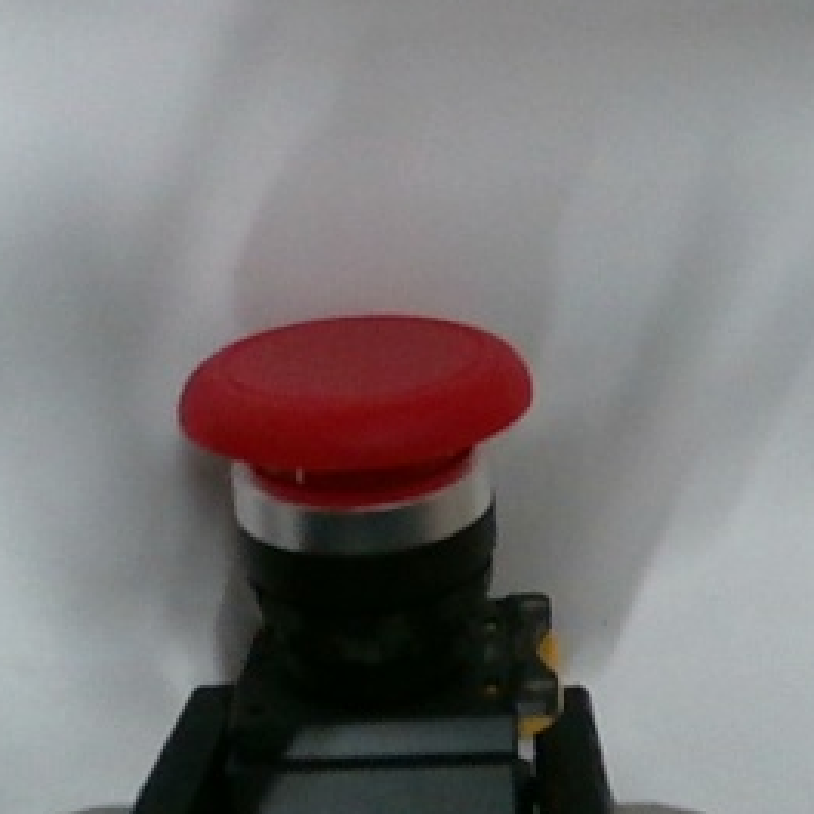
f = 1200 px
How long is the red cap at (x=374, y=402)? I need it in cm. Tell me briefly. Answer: The span of the red cap at (x=374, y=402) along its longest direction is 3.7 centimetres.
